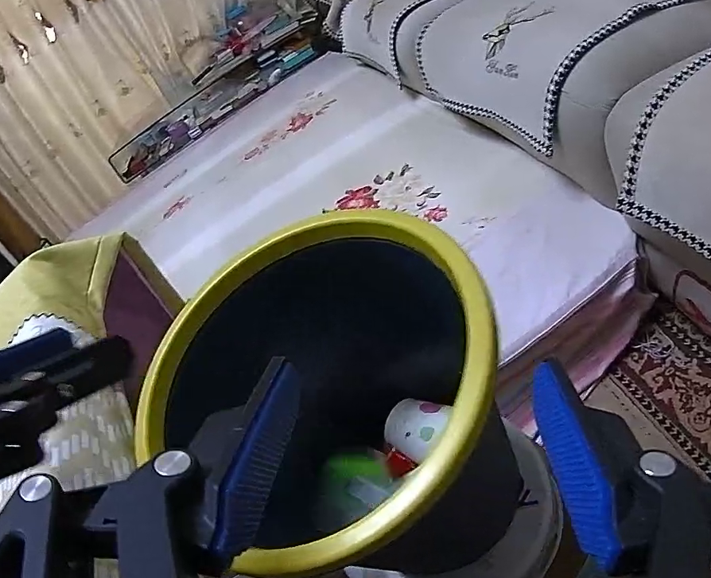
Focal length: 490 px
Q1. the depth at the spot at pixel (255, 279)?
[1] 0.64 m
[2] 0.20 m
[3] 0.36 m
A1. 3

Q2. Guess how far the spot at pixel (365, 274) is from the lens.
[1] 1.30 m
[2] 0.67 m
[3] 2.53 m
[4] 0.34 m
A2. 4

Q3. Can you tell me which is farther away, the spot at pixel (285, 145) or the spot at pixel (297, 12)?
[1] the spot at pixel (285, 145)
[2] the spot at pixel (297, 12)
A3. 2

Q4. What distance is there between the spot at pixel (298, 70) and the spot at pixel (255, 279)?
[1] 2.18 m
[2] 1.03 m
[3] 1.50 m
[4] 3.18 m
A4. 1

Q5. What's the camera's distance to the spot at pixel (215, 174)?
[1] 1.84 m
[2] 3.29 m
A5. 1

Q6. Is the gap between the camera and the spot at pixel (608, 357) smaller than 1.4 m?
[1] Yes
[2] No
A6. 1

Q7. What is the distance between the camera and the spot at pixel (298, 70)?
[1] 2.25 m
[2] 4.63 m
[3] 1.09 m
[4] 0.53 m
A7. 1

